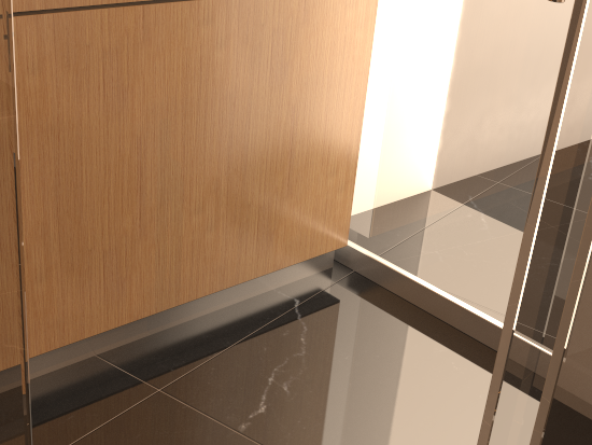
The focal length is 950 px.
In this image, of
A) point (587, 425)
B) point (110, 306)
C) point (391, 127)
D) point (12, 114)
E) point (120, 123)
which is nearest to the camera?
point (12, 114)

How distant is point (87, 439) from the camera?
224cm

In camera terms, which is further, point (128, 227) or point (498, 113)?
point (498, 113)

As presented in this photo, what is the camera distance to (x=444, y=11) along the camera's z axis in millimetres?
2612

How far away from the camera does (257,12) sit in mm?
2417

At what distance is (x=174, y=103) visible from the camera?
2.35 metres

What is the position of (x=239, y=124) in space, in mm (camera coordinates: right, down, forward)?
(-146, -255, 2518)

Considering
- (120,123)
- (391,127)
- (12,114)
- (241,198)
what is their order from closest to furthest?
(12,114), (120,123), (241,198), (391,127)

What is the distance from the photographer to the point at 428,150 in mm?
2766

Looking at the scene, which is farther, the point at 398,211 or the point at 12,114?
the point at 398,211

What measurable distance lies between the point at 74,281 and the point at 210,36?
2.22 ft

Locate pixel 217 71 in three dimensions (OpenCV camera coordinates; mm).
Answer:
(-192, -373, 2402)

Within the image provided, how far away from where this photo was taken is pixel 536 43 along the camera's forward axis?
2.42m

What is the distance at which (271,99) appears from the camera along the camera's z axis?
2.56 meters

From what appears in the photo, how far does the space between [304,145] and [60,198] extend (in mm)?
766

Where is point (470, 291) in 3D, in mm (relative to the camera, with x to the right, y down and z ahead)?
(513, 202, 2770)

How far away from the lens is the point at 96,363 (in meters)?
2.52

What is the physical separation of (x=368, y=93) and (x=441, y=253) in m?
0.53

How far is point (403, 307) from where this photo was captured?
2.92m

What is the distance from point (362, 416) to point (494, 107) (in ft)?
2.94

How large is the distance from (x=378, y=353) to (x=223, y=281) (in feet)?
1.58

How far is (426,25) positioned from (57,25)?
1067 mm

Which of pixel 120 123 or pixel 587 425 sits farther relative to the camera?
pixel 120 123
